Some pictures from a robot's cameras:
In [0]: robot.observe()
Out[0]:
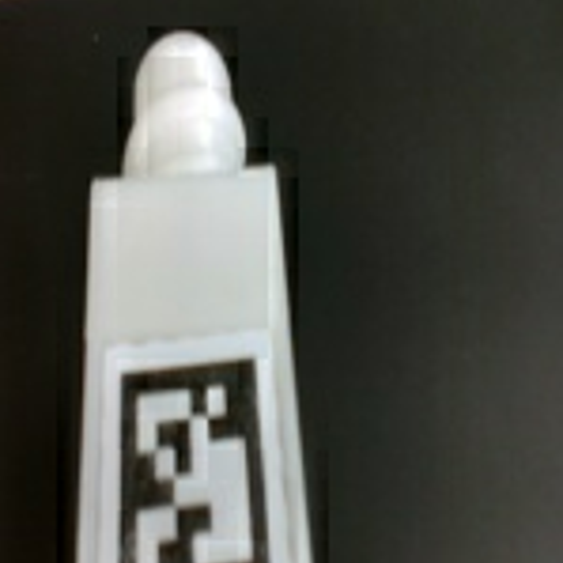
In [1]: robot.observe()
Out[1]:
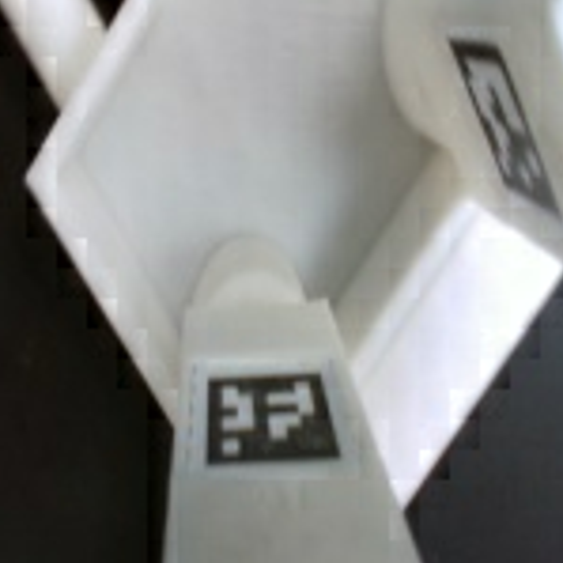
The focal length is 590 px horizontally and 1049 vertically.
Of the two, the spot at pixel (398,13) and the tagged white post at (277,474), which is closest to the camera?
tagged white post at (277,474)

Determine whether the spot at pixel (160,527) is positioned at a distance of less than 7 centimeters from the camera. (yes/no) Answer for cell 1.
No.

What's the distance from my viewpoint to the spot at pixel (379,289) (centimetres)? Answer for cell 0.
13.1

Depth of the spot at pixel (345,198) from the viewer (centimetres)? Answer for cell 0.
13.9

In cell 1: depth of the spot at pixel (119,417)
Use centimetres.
16.1

